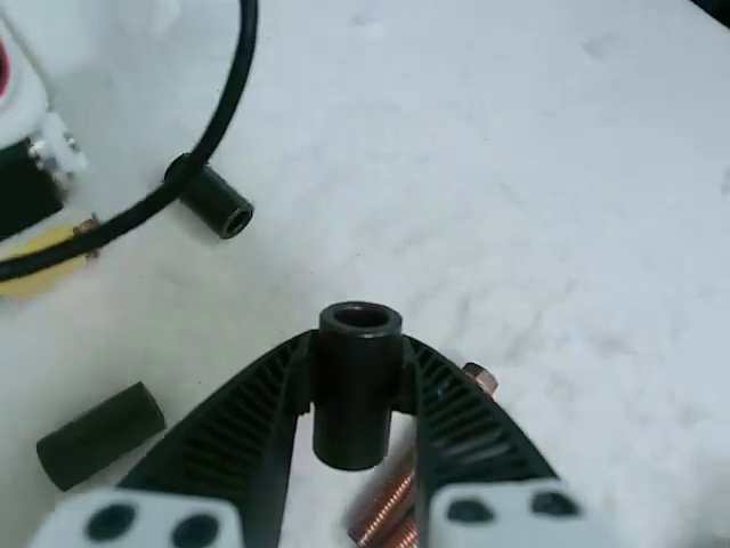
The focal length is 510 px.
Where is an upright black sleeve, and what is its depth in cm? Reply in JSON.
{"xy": [356, 383], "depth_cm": 12.4}
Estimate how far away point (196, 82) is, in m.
0.247
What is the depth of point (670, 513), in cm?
20.0
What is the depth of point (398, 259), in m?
0.225
